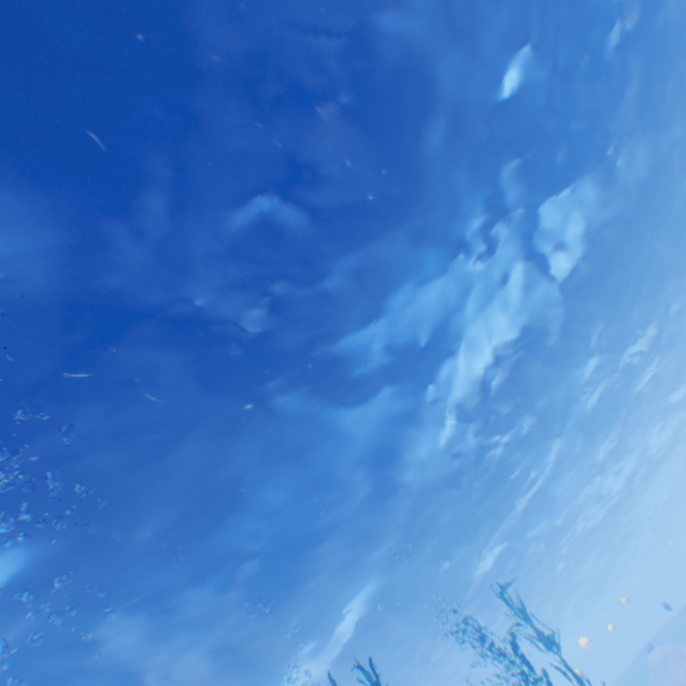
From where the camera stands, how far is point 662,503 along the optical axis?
141ft

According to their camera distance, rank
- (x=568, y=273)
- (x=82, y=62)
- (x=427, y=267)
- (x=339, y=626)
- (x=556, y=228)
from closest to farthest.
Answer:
(x=82, y=62)
(x=427, y=267)
(x=556, y=228)
(x=568, y=273)
(x=339, y=626)

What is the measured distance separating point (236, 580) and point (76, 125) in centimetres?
1110

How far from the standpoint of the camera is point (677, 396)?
1164 inches

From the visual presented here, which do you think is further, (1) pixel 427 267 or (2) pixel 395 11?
(1) pixel 427 267

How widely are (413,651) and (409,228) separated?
2198 centimetres

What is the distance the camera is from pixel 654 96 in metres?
14.4

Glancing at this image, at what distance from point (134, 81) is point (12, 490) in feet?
22.7

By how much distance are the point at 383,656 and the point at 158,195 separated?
21911 millimetres

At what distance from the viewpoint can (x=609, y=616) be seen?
57.8m

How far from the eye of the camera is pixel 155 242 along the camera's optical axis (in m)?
8.22

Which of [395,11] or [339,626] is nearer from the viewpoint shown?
[395,11]

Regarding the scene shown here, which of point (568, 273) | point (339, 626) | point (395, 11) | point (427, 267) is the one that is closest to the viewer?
point (395, 11)

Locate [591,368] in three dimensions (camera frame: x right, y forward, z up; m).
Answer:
(10.51, 20.09, -1.13)

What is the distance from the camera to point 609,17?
11984mm

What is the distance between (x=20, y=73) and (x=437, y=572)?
21.0 meters

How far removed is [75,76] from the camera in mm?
6875

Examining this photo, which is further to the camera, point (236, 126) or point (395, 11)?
point (395, 11)

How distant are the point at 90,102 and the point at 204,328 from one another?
3779mm

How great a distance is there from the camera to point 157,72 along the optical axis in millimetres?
7365

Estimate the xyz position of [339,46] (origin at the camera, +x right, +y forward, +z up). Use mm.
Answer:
(-35, 8665, 4830)

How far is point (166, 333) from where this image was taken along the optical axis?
8920 millimetres

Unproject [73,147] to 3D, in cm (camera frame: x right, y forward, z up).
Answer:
(-366, 715, 260)
